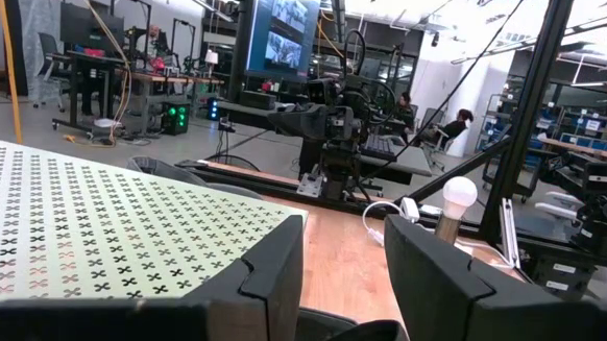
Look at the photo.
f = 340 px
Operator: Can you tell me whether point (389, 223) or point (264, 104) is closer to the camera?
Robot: point (389, 223)
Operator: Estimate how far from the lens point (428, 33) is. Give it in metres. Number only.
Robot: 5.36
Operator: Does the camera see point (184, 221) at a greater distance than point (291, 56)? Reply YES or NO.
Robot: NO
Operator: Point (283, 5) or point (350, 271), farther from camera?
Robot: point (283, 5)
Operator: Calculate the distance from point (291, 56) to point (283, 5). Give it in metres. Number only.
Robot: 0.25
